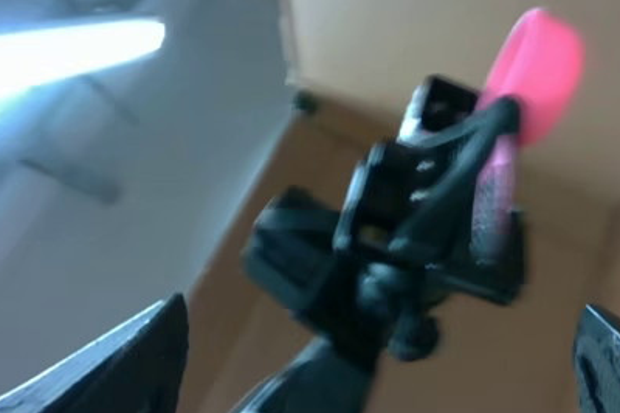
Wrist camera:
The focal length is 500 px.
What's the remaining forward stroke to the pink scoop at pixel [537, 69] in mm?
151
Which way should the end effector shift to line up with the pink scoop at pixel [537, 69], left or right?
right
